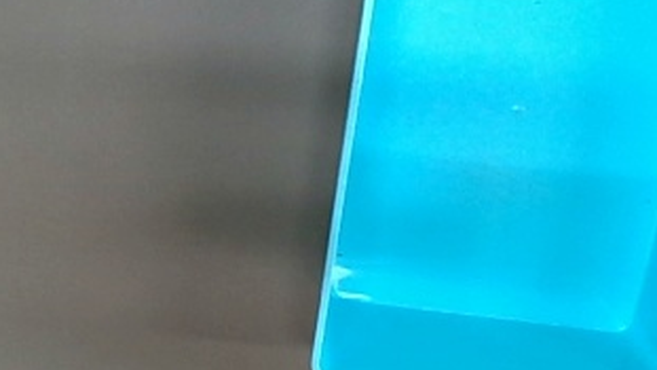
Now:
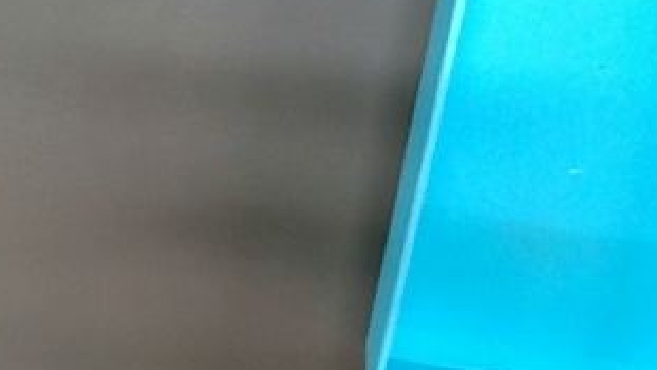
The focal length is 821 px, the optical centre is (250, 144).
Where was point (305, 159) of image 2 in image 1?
[251, 107]
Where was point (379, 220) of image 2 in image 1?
[327, 165]
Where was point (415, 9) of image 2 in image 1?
out of view
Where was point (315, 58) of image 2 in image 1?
[256, 6]
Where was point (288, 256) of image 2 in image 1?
[240, 204]
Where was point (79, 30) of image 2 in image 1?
out of view
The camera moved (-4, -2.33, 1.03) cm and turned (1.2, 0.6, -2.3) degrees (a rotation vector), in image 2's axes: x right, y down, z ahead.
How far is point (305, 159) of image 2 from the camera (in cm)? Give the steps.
Same point in image 1: (251, 107)
Lens distortion: small
Without the rotation = (251, 107) rotated by (-1.2, -0.6, 2.3) degrees = (244, 124)
Parallax in x = 244 - 305 = -61 px
Pixels from centre = 244 - 250 = -6 px
Depth = (focal length * move right - pixels from centre * move ahead) / parallax = (821 * (-4) - (-6) * 1.03) / (-61) = (-3284 - (-6.18)) / (-61) = -3277.82 / (-61) = 53.7 cm
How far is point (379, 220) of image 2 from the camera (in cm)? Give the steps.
Same point in image 1: (327, 165)
Lens distortion: small
Without the rotation = (327, 165) rotated by (-1.2, -0.6, 2.3) degrees = (317, 185)
Parallax in x = 317 - 379 = -62 px
Pixels from centre = 317 - 250 = 67 px
Depth = (focal length * move right - pixels from centre * move ahead) / parallax = (821 * (-4) - 67 * 1.03) / (-62) = (-3284 - 69.01) / (-62) = -3353.01 / (-62) = 54.1 cm
